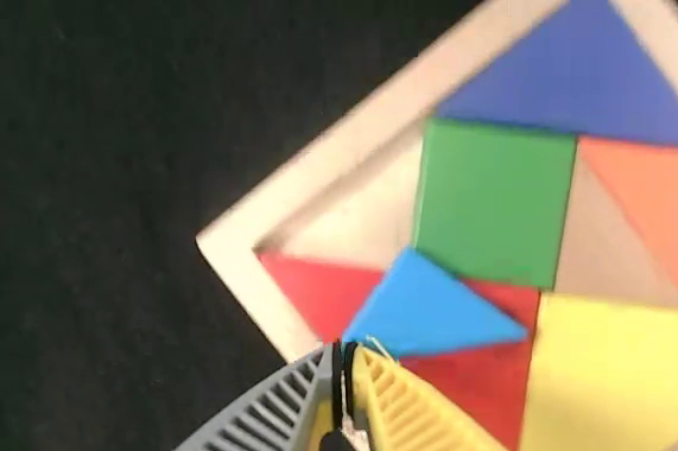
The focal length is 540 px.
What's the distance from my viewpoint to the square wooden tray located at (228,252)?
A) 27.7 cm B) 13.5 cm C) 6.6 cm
B
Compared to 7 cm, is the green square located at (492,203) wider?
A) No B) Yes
A
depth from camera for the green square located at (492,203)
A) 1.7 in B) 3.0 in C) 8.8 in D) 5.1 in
D
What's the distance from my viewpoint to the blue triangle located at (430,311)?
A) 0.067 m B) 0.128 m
B
